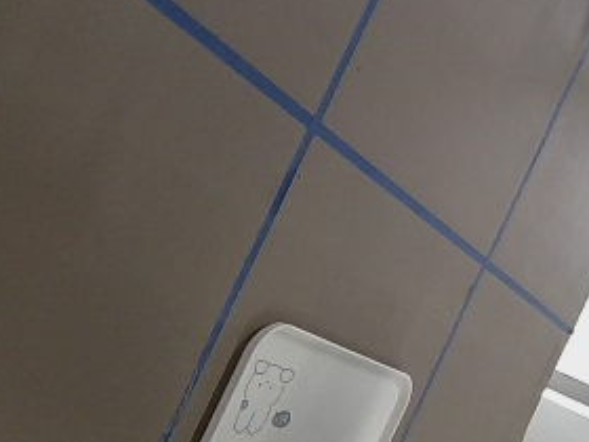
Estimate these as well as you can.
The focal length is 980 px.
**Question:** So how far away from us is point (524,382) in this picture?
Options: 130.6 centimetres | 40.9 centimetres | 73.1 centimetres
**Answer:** 130.6 centimetres

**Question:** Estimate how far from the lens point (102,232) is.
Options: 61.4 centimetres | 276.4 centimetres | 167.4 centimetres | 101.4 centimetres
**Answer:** 61.4 centimetres

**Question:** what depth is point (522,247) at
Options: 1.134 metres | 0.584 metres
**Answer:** 1.134 metres

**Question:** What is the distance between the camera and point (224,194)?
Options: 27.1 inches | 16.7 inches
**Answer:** 27.1 inches

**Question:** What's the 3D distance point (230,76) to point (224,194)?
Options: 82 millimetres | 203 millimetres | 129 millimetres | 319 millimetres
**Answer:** 82 millimetres

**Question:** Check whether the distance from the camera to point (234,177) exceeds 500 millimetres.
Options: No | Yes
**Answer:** Yes

